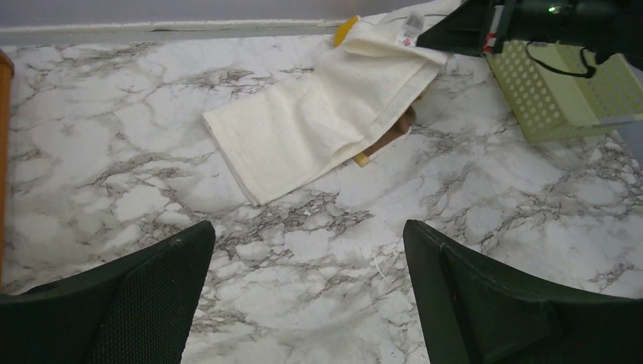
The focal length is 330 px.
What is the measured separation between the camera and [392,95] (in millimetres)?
445

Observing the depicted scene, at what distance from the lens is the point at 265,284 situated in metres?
0.38

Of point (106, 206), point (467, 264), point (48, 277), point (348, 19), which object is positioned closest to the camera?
point (467, 264)

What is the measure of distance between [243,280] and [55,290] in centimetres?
32.1

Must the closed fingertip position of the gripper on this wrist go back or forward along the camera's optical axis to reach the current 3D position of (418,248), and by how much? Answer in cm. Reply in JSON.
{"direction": "back", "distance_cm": 2.0}

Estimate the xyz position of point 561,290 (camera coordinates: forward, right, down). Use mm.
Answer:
(72, 53, 23)

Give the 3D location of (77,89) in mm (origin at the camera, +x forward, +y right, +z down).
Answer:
(424, -322, -126)

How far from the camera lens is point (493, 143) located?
1.796 feet

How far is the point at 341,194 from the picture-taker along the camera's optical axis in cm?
45.0

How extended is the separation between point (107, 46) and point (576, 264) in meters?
0.76

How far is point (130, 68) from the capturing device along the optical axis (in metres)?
0.45

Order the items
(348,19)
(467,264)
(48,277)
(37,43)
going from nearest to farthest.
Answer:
(467,264) < (48,277) < (37,43) < (348,19)

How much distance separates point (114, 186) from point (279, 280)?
0.742 feet

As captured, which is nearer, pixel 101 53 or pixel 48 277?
pixel 48 277

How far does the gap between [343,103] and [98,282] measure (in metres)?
0.44

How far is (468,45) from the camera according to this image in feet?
1.30

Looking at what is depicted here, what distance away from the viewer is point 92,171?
390 millimetres

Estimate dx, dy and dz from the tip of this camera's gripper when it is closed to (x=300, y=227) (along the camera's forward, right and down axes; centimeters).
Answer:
(27.0, -2.3, 3.4)

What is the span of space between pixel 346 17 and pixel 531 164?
0.41 meters

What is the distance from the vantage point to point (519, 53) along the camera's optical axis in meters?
0.55

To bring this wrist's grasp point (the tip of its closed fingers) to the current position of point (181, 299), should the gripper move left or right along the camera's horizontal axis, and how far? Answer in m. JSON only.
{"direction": "left", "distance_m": 0.042}

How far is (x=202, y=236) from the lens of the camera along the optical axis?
0.13 meters

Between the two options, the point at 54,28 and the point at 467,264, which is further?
the point at 54,28

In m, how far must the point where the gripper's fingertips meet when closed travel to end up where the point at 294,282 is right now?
0.26

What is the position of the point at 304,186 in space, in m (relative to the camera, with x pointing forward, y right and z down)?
(0.443, -0.027, 0.000)

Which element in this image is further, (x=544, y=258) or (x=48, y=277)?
(x=544, y=258)

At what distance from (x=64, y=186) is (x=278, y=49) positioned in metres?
0.35
